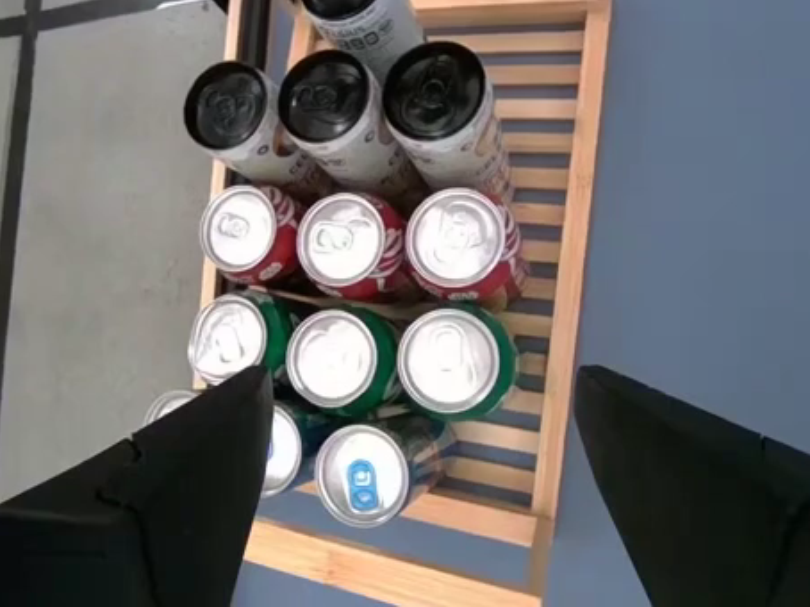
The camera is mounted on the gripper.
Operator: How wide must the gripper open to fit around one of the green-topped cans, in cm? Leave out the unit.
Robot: 6.1
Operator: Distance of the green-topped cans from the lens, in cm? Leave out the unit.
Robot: 31.8
